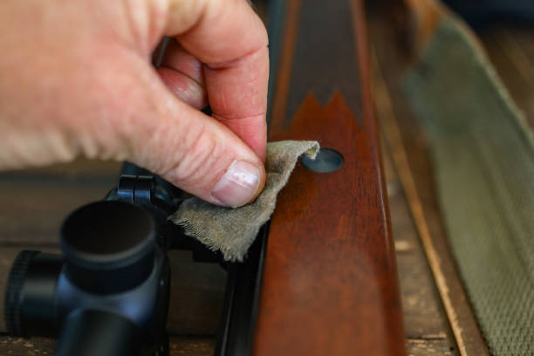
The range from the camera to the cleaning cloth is 0.234 m.
